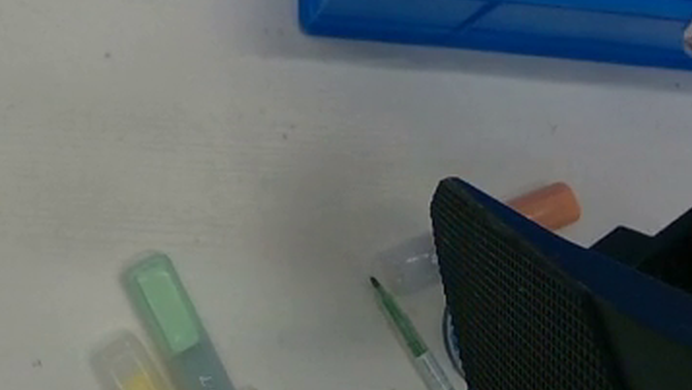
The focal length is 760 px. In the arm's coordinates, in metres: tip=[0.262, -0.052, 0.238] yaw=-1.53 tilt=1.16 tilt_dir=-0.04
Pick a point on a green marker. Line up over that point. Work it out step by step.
Green marker: at (431, 373)
Where the gripper would land: (122, 297)
Gap right in the picture ≈ 0.158 m
Gap up in the picture ≈ -0.035 m
Picture right, in the arm's axes = (cos(yaw), sin(yaw)) = (cos(-1.53), sin(-1.53)) = (0.041, -0.999)
Picture up, in the arm's axes = (-sin(yaw), cos(yaw)) = (0.999, 0.041)
Move = gap right × picture right + gap up × picture up = 0.158 × (0.041, -0.999) + (-0.035) × (0.999, 0.041) = (-0.028, -0.159) m
New position = tip + move = (0.262, -0.052) + (-0.028, -0.159) = (0.234, -0.211) m
Distance to move = √((-0.028)² + (-0.159)²) = 0.161 m
Lined up before moving (within 0.02 m)? 0.161 ≥ 0.02, so no
